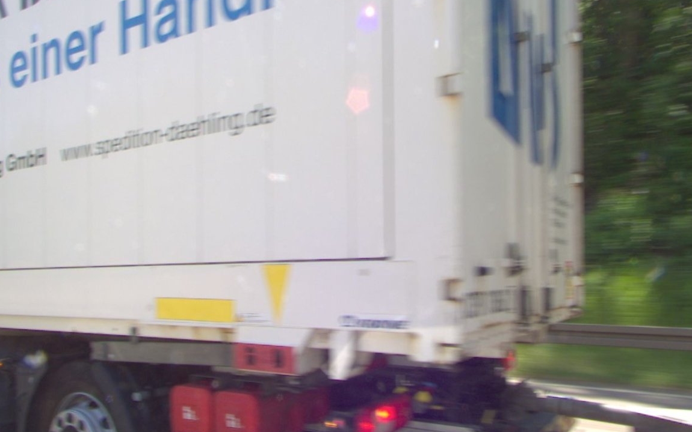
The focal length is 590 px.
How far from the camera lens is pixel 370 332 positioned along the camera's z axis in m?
2.22

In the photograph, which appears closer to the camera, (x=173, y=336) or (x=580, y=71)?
(x=580, y=71)

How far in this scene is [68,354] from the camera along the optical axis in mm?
3658

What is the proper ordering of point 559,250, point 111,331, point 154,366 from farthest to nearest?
point 154,366, point 111,331, point 559,250

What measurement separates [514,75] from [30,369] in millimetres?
3084

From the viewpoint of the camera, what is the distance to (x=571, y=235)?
6.27 feet

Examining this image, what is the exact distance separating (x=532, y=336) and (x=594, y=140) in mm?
798

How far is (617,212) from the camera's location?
2738mm

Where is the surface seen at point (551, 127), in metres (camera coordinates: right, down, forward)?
(0.67, -0.28, 1.98)

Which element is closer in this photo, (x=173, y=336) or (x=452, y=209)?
(x=452, y=209)

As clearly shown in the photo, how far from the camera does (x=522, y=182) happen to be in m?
1.99

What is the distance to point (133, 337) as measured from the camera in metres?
2.97

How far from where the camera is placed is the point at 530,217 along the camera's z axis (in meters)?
1.98

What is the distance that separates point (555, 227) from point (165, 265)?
70.3 inches

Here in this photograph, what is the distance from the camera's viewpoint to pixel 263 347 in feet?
8.31

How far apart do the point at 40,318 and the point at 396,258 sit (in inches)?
88.6

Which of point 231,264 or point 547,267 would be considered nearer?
point 547,267

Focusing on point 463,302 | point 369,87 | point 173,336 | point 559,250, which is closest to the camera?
point 559,250

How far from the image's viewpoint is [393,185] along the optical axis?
2.24m

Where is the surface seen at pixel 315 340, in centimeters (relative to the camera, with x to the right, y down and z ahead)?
(-13, 49, 239)

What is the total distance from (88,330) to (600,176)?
265cm

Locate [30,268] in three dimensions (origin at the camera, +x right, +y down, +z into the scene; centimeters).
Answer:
(-181, 29, 335)

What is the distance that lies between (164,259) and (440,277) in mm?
1400
